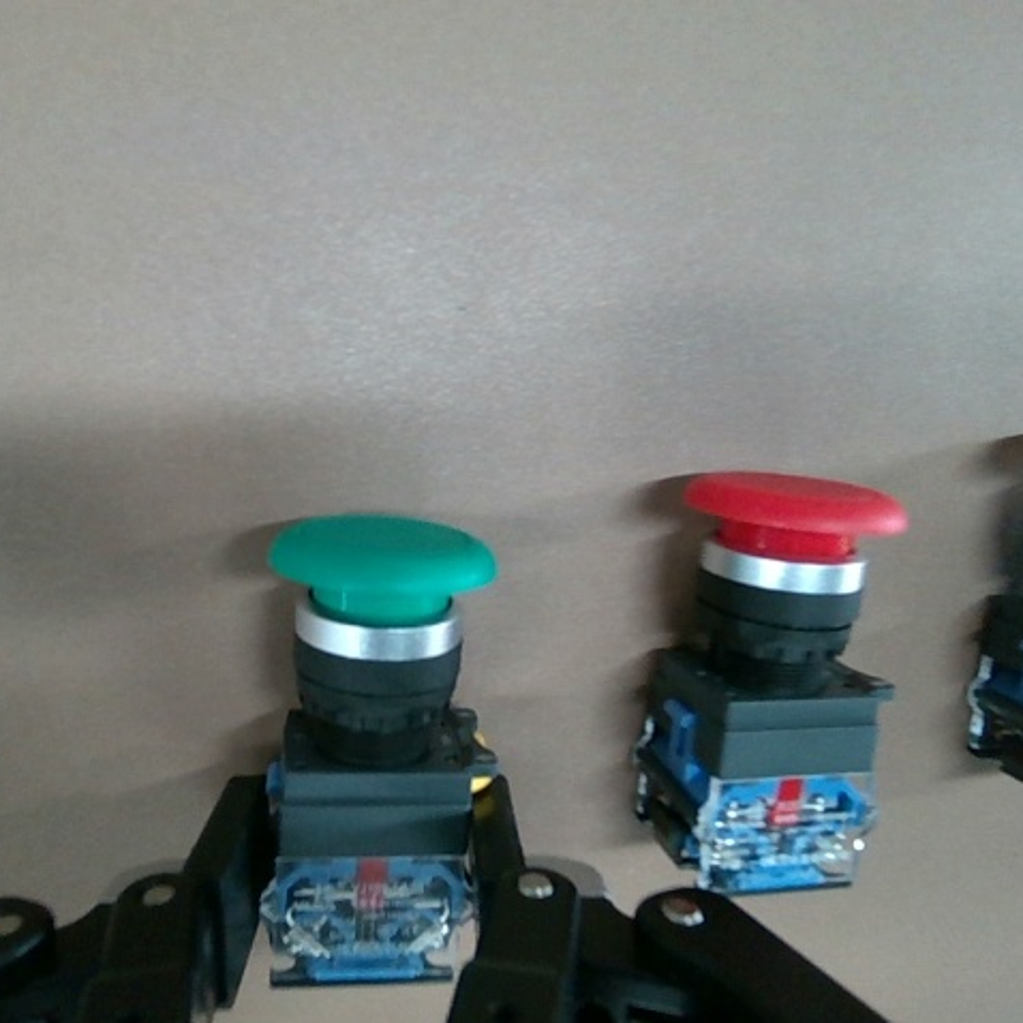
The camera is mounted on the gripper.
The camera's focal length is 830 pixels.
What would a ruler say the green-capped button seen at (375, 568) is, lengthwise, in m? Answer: 0.036m
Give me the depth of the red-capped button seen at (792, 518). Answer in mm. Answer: 140mm
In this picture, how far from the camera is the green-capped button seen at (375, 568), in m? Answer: 0.130m
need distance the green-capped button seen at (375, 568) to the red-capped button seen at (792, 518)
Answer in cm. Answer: 7.1cm
